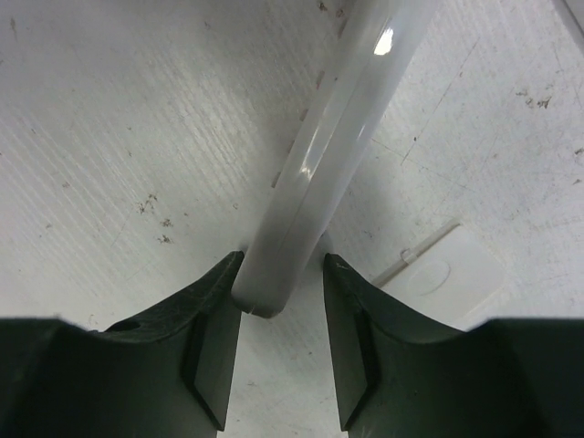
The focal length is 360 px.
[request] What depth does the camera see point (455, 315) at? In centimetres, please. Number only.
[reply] 15.0
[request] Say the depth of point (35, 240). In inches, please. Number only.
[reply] 6.2
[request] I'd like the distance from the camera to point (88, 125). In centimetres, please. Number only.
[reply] 13.9
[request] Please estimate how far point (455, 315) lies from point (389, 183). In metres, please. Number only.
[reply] 0.063
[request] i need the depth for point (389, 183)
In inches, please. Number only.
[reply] 5.5
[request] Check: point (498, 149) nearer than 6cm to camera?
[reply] no
